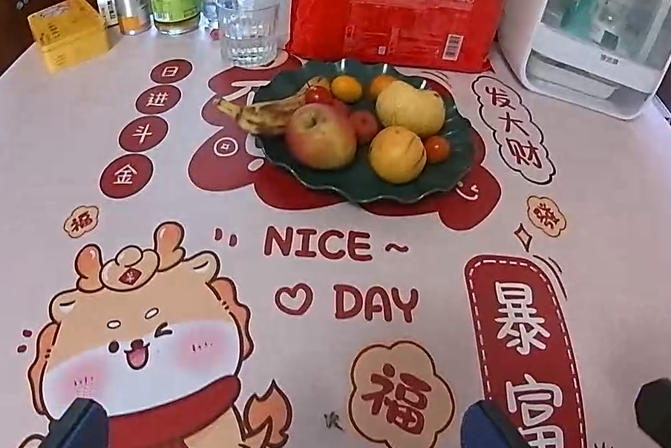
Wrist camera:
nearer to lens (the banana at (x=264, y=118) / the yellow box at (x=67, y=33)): The banana
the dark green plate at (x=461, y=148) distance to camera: 44 centimeters
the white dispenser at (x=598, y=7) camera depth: 42 centimeters
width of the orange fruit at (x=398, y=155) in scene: 5 centimeters
